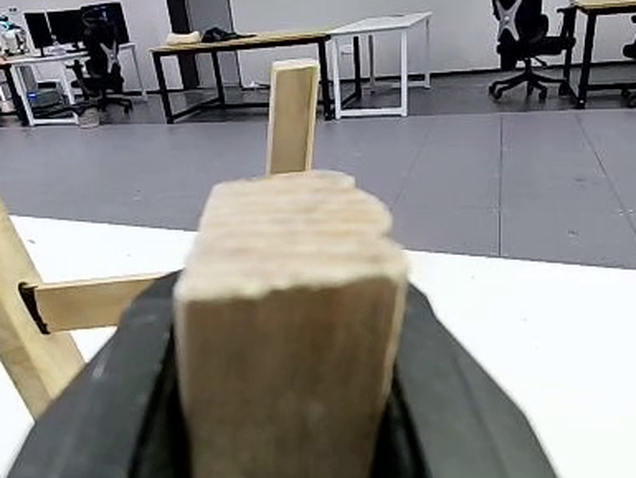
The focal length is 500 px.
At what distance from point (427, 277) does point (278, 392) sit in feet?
1.209

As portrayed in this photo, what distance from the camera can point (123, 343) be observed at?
6.9 centimetres

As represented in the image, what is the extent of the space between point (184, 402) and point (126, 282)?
0.445ft

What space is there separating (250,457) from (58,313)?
14.9cm

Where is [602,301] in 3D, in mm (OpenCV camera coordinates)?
(203, 44, 372)

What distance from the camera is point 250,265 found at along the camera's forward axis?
0.061 meters

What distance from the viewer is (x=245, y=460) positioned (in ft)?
0.214

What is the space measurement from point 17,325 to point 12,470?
14.0 centimetres

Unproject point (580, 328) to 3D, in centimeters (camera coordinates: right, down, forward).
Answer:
(17.8, 6.0, 35.2)

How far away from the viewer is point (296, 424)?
6.4 cm

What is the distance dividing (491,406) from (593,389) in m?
0.293

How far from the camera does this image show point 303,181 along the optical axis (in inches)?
3.53

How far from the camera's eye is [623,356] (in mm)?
329

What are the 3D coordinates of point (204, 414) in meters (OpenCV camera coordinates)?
(-0.014, 0.022, 0.062)

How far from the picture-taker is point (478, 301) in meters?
0.387

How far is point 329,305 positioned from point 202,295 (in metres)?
0.015

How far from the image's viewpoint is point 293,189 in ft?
0.283

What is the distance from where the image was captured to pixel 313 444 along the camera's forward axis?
6.5cm
